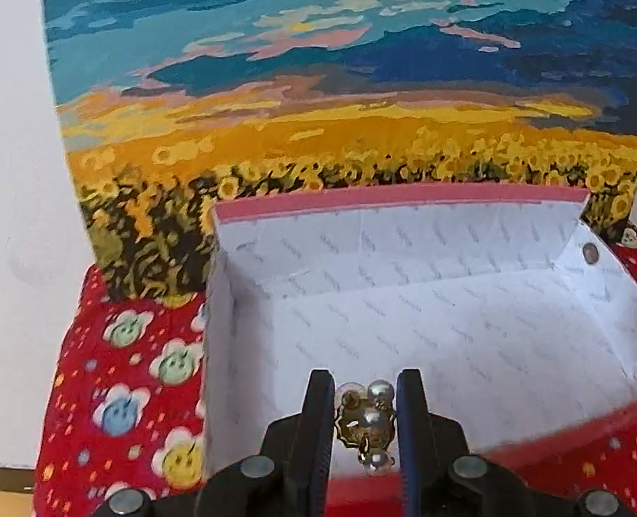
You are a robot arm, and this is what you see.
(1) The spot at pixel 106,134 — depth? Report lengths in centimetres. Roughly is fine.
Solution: Estimated at 25 cm.
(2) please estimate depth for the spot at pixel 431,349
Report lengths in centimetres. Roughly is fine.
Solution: 27 cm from the camera.
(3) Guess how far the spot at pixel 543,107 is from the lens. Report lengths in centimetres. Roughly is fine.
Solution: About 28 cm.
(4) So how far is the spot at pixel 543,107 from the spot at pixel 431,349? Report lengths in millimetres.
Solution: It comes to 203 mm.
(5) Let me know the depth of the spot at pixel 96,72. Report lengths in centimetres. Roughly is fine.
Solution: I'd estimate 23 cm.
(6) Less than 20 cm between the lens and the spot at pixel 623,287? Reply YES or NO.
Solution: NO
